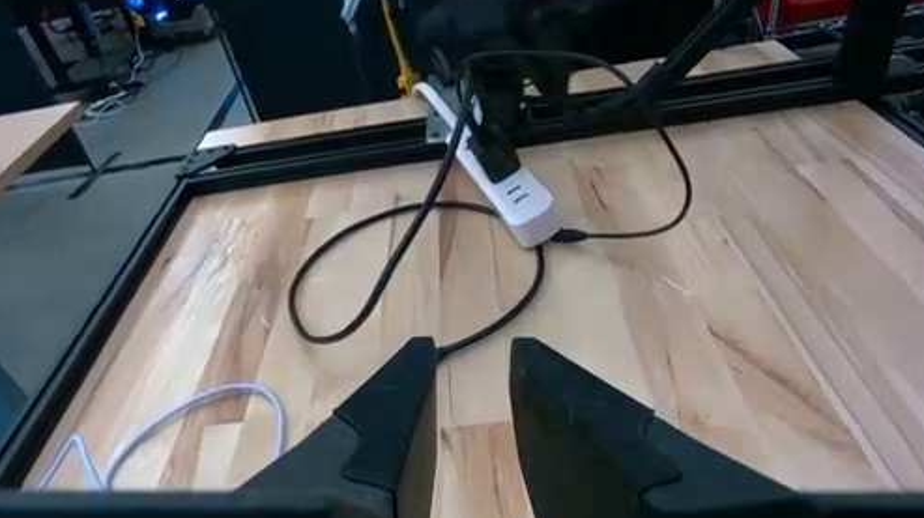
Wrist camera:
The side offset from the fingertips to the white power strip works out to 7.4 cm right.
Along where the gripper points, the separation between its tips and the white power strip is 40.9 cm.
